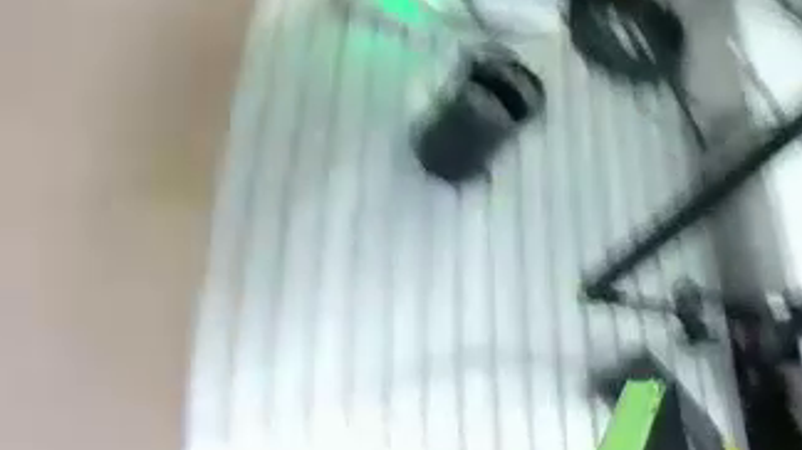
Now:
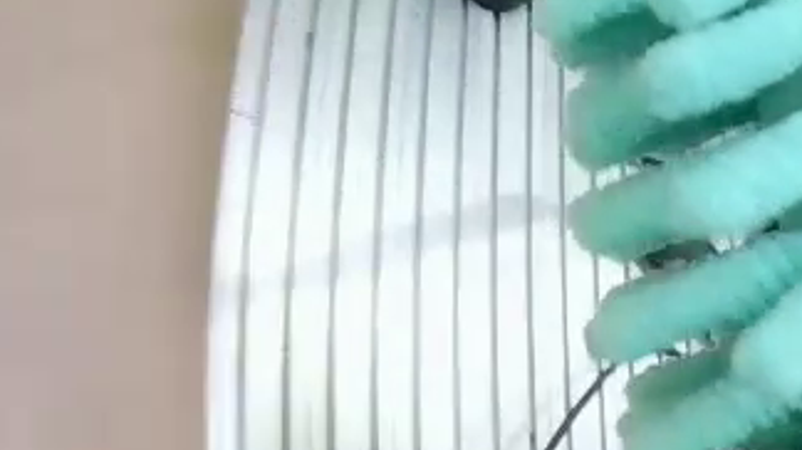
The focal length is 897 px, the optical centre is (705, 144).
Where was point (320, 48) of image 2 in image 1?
[293, 226]
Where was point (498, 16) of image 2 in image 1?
[458, 188]
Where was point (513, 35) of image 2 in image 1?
[473, 206]
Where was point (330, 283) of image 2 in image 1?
[305, 427]
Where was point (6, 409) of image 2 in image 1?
out of view
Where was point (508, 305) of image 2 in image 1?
out of view
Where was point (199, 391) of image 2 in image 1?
out of view
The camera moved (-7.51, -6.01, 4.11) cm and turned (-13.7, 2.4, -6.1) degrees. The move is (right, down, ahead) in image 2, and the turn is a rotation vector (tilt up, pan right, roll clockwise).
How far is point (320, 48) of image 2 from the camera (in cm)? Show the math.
Match in image 1: (293, 226)
Lens distortion: too large to triangulate
Depth ≈ 57.8 cm
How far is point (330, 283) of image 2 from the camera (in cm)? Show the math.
Match in image 1: (305, 427)
Lens distortion: too large to triangulate
Depth ≈ 53.4 cm
